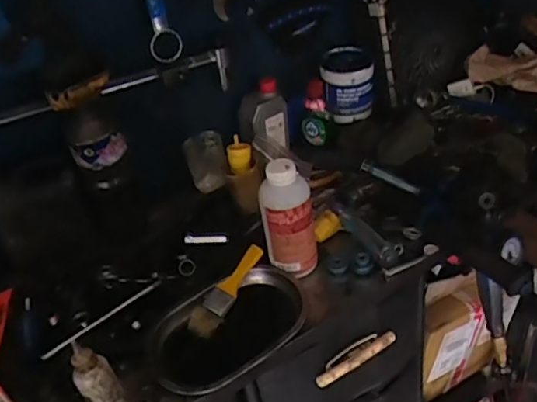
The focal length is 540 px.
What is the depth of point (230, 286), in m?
0.76
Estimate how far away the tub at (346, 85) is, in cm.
103.6
